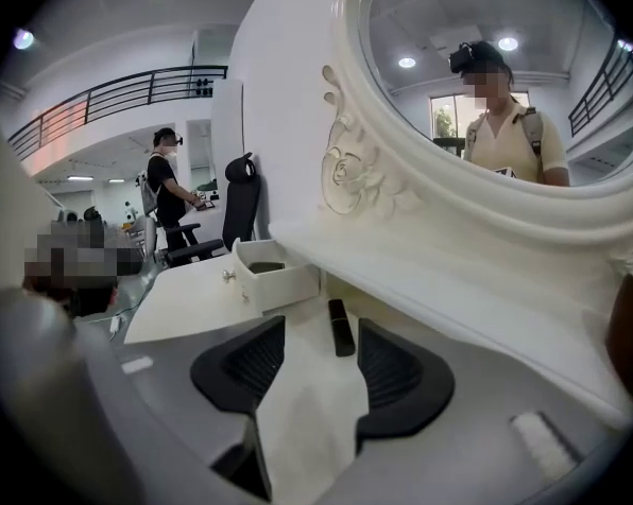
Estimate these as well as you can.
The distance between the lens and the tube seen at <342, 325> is 17.5 centimetres.
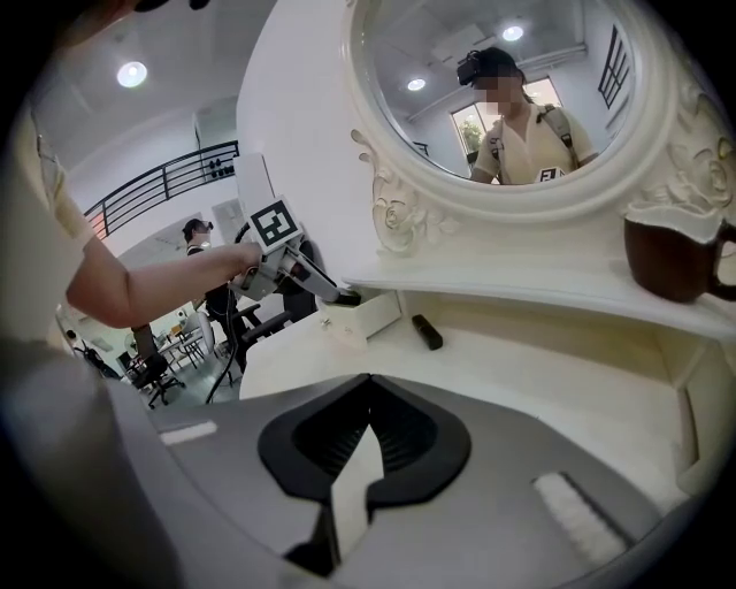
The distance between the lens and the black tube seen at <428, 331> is 24.3 centimetres.
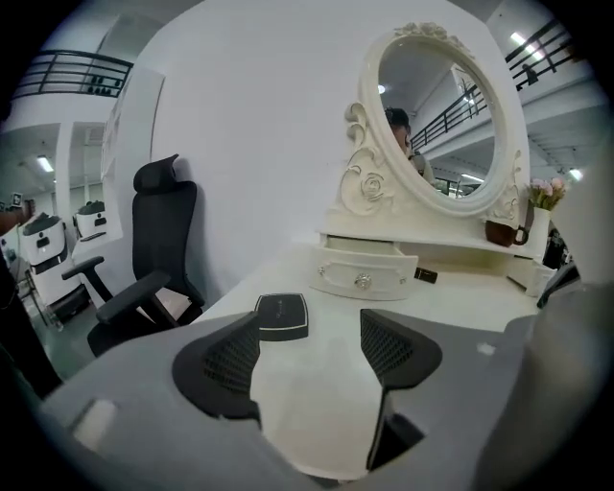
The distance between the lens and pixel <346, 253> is 21.1 centimetres.
